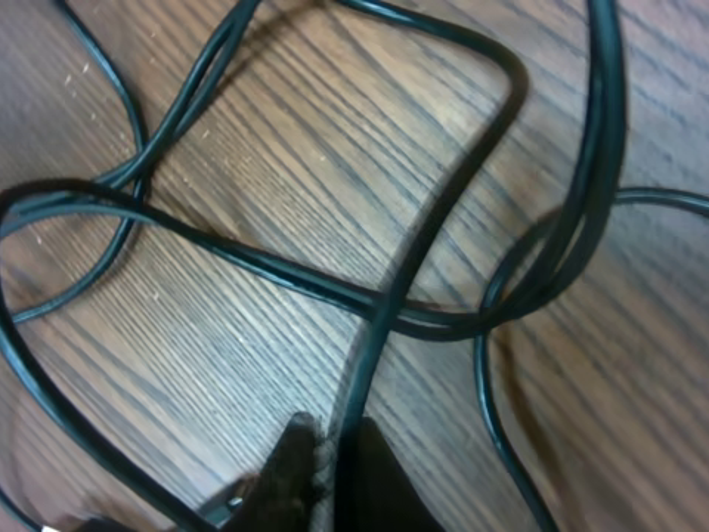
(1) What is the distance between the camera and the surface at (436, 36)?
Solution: 14.8 centimetres
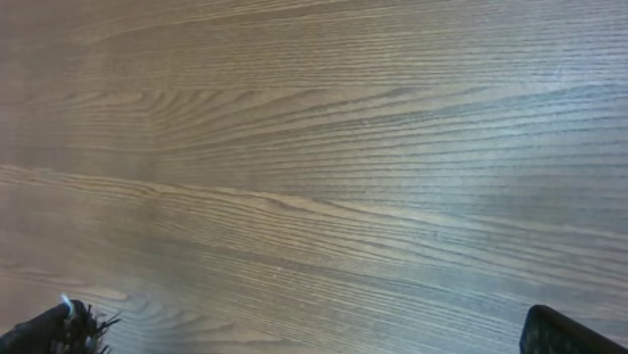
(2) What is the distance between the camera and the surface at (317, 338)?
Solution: 47.2 centimetres
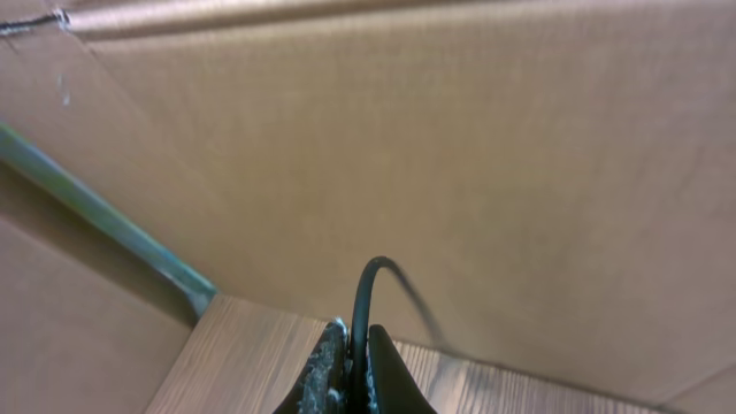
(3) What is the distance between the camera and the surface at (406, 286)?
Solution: 32.8 centimetres
